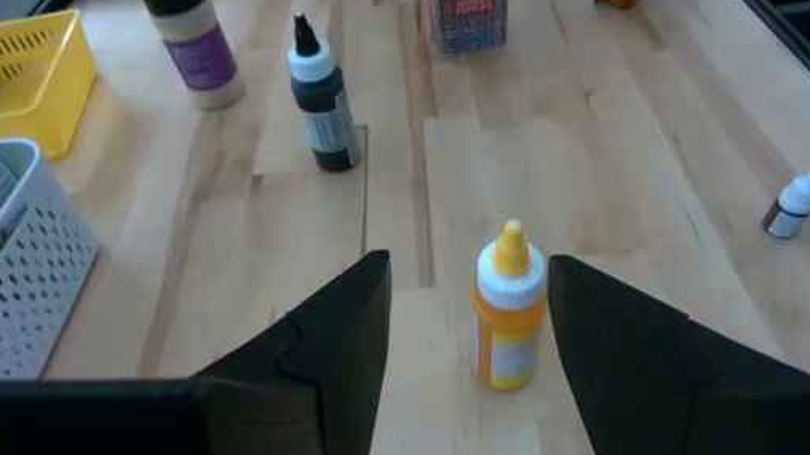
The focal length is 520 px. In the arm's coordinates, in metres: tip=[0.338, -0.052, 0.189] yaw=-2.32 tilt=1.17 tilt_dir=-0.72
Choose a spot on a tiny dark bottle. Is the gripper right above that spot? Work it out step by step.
Tiny dark bottle: at (317, 80)
Going straight down, the gripper lands: below the image
Gap right in the image ≈ -0.083 m
Gap up in the image ≈ 0.215 m
Image right, in the arm's axes = (cos(yaw), sin(yaw)) = (cos(-2.32), sin(-2.32)) = (-0.681, -0.732)
Image up, in the arm's axes = (-sin(yaw), cos(yaw)) = (0.732, -0.681)
Move = gap right · image right + gap up · image up = -0.083 · (-0.681, -0.732) + 0.215 · (0.732, -0.681) = (0.214, -0.086) m
New position = tip + move = (0.338, -0.052) + (0.214, -0.086) = (0.552, -0.138) m
Length of the move = √(0.214² + (-0.086)²) = 0.231 m
Lined up (within 0.02 m)? 0.231 ≥ 0.02, so no
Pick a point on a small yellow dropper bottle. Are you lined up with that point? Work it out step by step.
Small yellow dropper bottle: at (508, 283)
Going straight down, the gripper lands: below the image
Gap right in the image ≈ 0.019 m
Gap up in the image ≈ 0.056 m
Image right, in the arm's axes = (cos(yaw), sin(yaw)) = (cos(-2.32), sin(-2.32)) = (-0.681, -0.732)
Image up, in the arm's axes = (-sin(yaw), cos(yaw)) = (0.732, -0.681)
Move = gap right · image right + gap up · image up = 0.019 · (-0.681, -0.732) + 0.056 · (0.732, -0.681) = (0.028, -0.052) m
New position = tip + move = (0.338, -0.052) + (0.028, -0.052) = (0.366, -0.104) m
Length of the move = √(0.028² + (-0.052)²) = 0.059 m
Lined up (within 0.02 m)? 0.059 ≥ 0.02, so no
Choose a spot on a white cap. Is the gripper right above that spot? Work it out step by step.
White cap: at (799, 195)
Going straight down, the gripper lands: below the image
Gap right in the image ≈ 0.197 m
Gap up in the image ≈ 0.144 m
Image right, in the arm's axes = (cos(yaw), sin(yaw)) = (cos(-2.32), sin(-2.32)) = (-0.681, -0.732)
Image up, in the arm's axes = (-sin(yaw), cos(yaw)) = (0.732, -0.681)
Move = gap right · image right + gap up · image up = 0.197 · (-0.681, -0.732) + 0.144 · (0.732, -0.681) = (-0.029, -0.242) m
New position = tip + move = (0.338, -0.052) + (-0.029, -0.242) = (0.309, -0.294) m
Length of the move = √((-0.029)² + (-0.242)²) = 0.244 m
Lined up (within 0.02 m)? 0.244 ≥ 0.02, so no
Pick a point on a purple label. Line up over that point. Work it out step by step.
Purple label: at (203, 59)
Going straight down, the gripper lands: below the image
Gap right in the image ≈ -0.194 m
Gap up in the image ≈ 0.301 m
Image right, in the arm's axes = (cos(yaw), sin(yaw)) = (cos(-2.32), sin(-2.32)) = (-0.681, -0.732)
Image up, in the arm's axes = (-sin(yaw), cos(yaw)) = (0.732, -0.681)
Move = gap right · image right + gap up · image up = -0.194 · (-0.681, -0.732) + 0.301 · (0.732, -0.681) = (0.352, -0.063) m
New position = tip + move = (0.338, -0.052) + (0.352, -0.063) = (0.690, -0.115) m
Length of the move = √(0.352² + (-0.063)²) = 0.358 m
Lined up already (within 0.02 m)? 0.358 ≥ 0.02, so no
